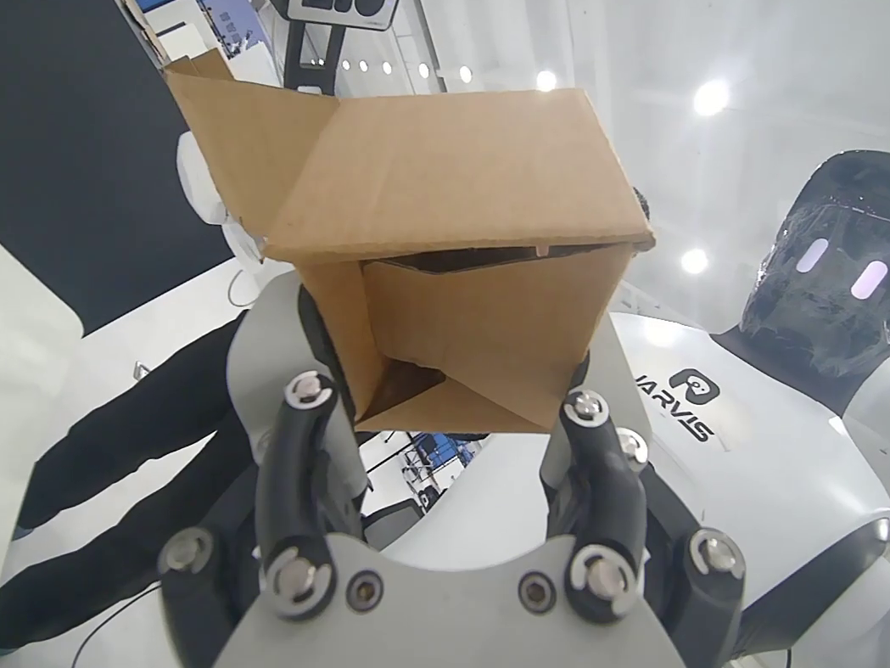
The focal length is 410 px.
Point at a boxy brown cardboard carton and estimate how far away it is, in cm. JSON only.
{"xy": [462, 238], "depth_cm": 7.8}
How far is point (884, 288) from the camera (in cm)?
32.9
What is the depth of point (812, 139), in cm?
335.0
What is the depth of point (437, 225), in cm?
8.1
